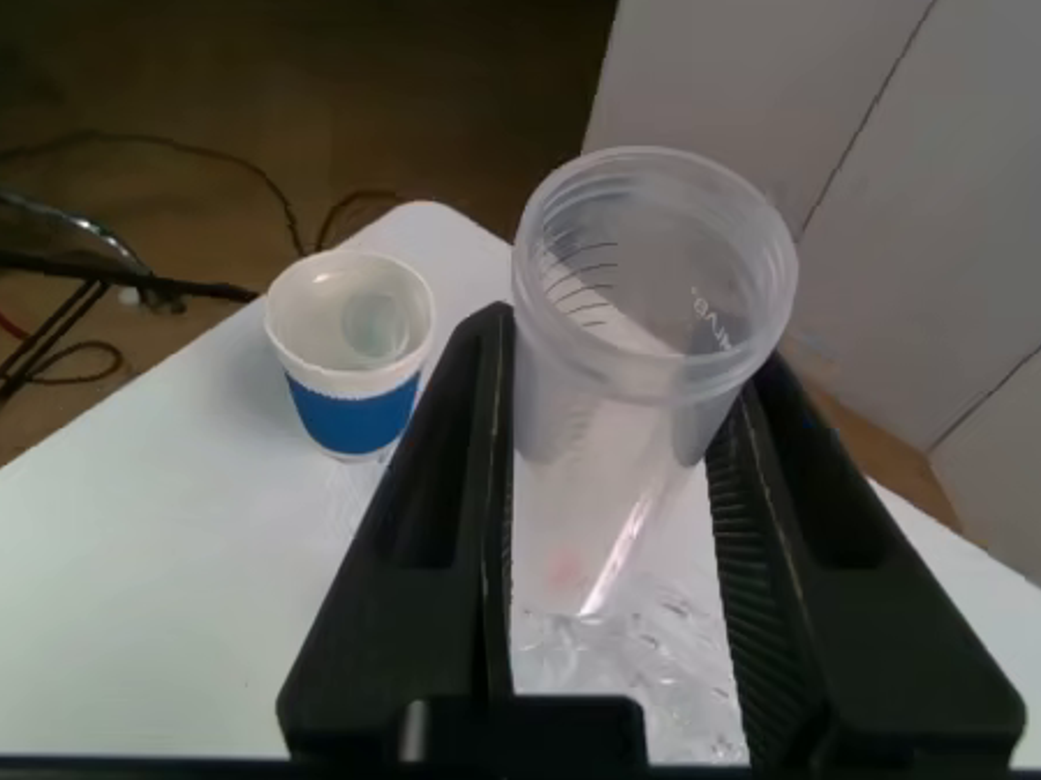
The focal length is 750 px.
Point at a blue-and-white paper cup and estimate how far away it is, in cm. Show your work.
Position in the image: (350, 304)
Opposite edges: (350, 251), (350, 459)
Span in pixels = 459 - 251 = 208 px
Real span: about 10.7 cm
Distance = focal length * real span / span in pixels = 750 * 10.7 / 208 = 38.6 cm
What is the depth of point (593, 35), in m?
2.20
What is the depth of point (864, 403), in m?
1.37
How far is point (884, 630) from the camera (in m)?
0.07
